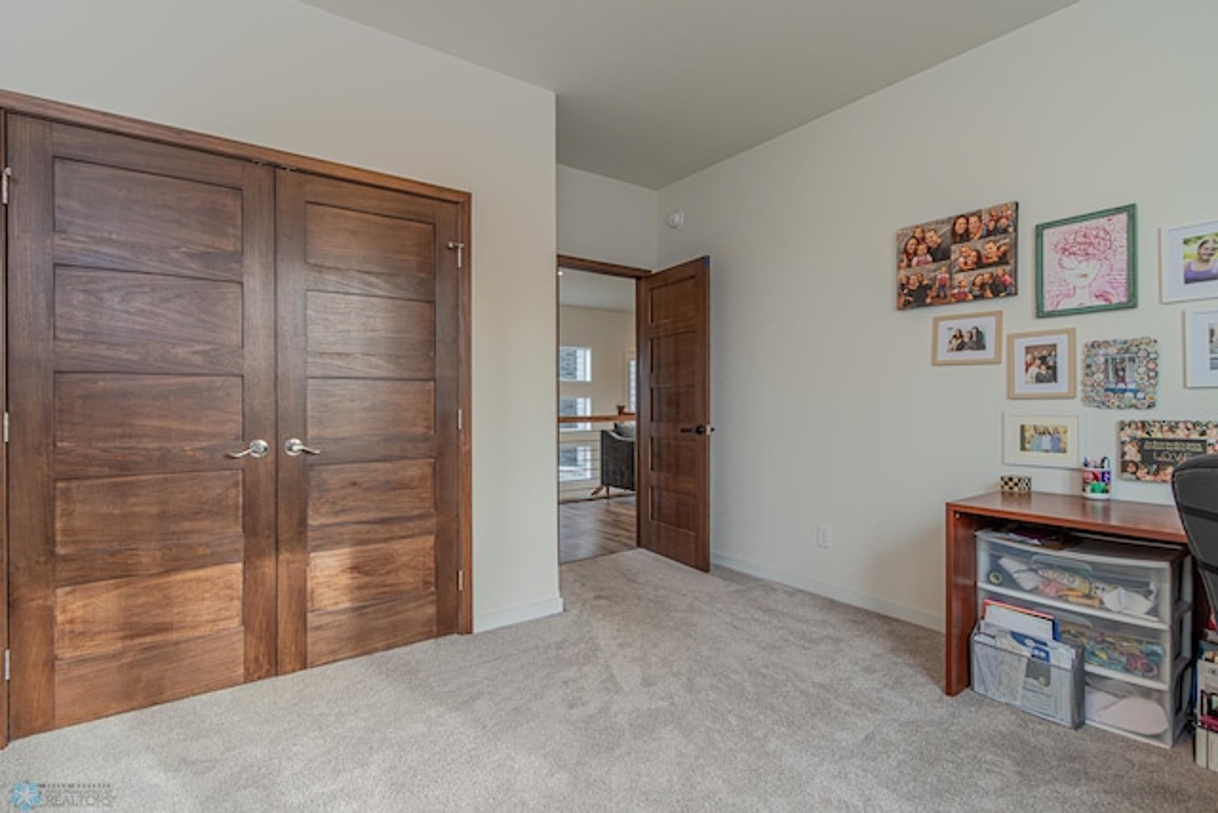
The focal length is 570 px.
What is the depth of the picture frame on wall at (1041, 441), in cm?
244.9
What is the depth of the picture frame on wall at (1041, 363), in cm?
246.3
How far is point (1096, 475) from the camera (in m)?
2.234
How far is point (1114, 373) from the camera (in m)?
2.242
